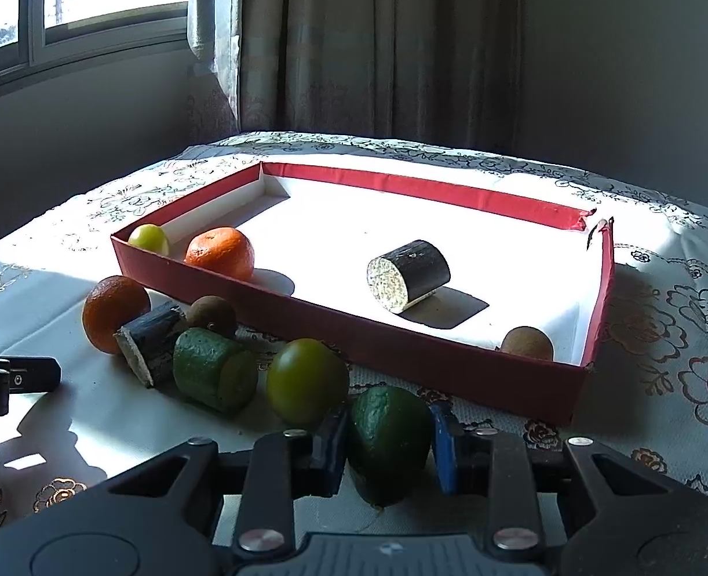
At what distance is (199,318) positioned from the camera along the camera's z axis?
0.666 feet

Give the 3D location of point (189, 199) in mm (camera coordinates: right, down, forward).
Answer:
(-138, -74, 341)

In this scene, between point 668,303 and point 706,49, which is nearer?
point 668,303

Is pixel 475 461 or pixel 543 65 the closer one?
pixel 475 461

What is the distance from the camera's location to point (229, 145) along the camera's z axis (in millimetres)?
665

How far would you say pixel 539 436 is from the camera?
0.545 feet

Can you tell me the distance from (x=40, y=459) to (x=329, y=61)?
818mm

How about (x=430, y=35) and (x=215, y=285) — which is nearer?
(x=215, y=285)

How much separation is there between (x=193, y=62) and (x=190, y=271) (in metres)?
0.76

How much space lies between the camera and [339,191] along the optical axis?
0.38 meters

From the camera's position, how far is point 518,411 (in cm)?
17.5

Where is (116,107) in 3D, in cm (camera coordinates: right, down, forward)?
(-49.8, -37.7, 75.0)

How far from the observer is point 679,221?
38.2cm

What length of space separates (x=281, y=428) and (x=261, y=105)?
0.72 meters

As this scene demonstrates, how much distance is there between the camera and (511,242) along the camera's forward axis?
0.31m

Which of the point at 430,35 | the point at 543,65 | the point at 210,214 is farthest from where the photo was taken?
the point at 543,65

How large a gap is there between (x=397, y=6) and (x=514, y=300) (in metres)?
0.83

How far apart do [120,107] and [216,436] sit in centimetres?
84.7

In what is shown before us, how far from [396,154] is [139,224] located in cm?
35.9

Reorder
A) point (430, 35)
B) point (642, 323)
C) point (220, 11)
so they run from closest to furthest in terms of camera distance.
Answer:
point (642, 323)
point (220, 11)
point (430, 35)

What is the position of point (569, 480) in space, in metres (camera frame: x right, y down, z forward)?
(0.044, 0.040, 0.076)

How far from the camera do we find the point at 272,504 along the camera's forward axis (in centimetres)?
6.7

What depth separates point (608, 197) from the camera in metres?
0.43
